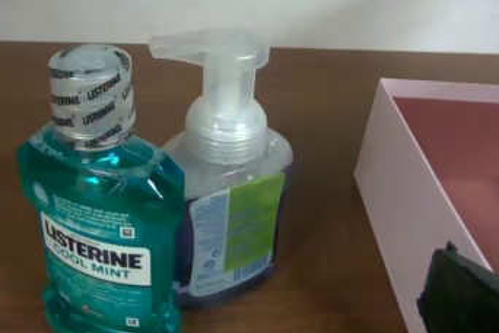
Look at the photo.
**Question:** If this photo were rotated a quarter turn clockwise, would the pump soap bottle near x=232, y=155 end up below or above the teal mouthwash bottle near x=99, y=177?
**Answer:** below

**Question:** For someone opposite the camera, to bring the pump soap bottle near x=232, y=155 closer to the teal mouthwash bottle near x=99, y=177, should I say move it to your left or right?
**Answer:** right

